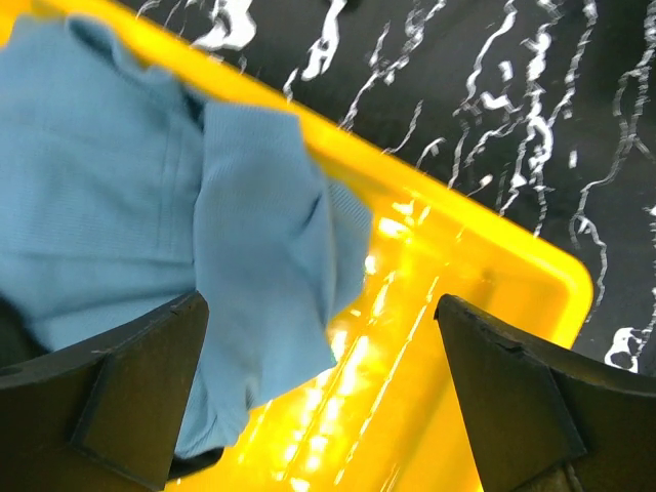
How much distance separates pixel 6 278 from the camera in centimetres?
16.1

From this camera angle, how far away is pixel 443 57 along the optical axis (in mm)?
235

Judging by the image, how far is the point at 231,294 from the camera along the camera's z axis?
18.0cm

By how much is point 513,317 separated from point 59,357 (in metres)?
0.20

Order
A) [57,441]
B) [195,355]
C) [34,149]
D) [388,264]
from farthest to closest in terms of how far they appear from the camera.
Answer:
[388,264] → [34,149] → [195,355] → [57,441]

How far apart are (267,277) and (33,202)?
10.1 centimetres

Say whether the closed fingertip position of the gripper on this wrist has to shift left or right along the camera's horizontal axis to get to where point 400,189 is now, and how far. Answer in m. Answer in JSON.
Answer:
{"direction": "right", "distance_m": 0.032}

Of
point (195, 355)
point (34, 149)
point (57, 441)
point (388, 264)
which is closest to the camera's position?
point (57, 441)

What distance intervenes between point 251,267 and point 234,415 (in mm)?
70

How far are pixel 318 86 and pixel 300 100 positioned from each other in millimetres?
13

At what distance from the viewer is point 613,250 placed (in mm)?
251

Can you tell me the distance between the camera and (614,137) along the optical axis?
249 millimetres

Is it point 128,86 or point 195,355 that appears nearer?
point 195,355

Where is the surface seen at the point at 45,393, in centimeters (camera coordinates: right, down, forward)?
(-4.6, 2.3, 6.4)

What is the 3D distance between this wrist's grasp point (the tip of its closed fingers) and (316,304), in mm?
53

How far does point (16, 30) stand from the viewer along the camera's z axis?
16.8cm

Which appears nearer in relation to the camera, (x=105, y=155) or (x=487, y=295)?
(x=105, y=155)

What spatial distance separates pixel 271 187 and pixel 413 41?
5.39 inches

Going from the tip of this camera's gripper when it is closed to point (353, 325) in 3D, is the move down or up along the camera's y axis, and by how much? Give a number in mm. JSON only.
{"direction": "down", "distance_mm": 24}

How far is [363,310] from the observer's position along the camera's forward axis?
0.23 m

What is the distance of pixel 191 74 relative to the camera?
157 mm

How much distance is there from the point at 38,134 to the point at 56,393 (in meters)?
0.13

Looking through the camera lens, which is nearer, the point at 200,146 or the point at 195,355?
the point at 195,355

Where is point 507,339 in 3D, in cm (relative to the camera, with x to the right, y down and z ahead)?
(4.3, 2.2, 9.7)

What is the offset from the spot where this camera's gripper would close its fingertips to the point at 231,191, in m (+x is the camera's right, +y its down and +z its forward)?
(-0.039, -0.043, 0.015)

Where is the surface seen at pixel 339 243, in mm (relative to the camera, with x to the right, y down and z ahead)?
(5, -3, 205)

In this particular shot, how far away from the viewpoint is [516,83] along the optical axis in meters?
0.24
